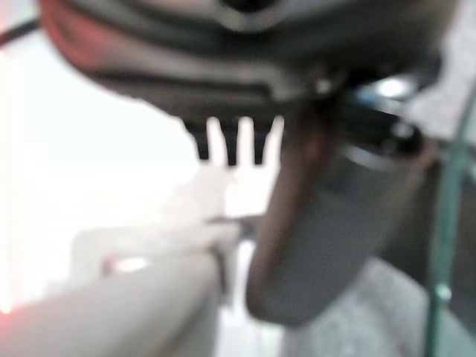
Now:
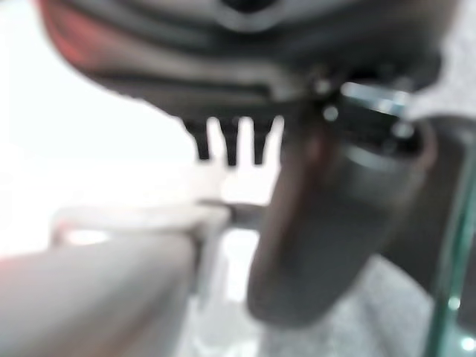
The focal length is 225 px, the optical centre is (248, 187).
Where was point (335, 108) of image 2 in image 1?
on the gripper
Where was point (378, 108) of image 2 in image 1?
on the gripper
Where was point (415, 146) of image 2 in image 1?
on the gripper
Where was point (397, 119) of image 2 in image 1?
on the gripper
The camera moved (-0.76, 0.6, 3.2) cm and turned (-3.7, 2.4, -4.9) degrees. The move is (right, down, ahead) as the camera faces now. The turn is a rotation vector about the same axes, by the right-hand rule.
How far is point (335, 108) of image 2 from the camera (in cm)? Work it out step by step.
Match in image 1: it moves with the camera, so can't triangulate
Depth by eye ≈ 5.2 cm
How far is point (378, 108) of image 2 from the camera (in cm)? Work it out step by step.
Match in image 1: it moves with the camera, so can't triangulate
Depth by eye ≈ 4.8 cm
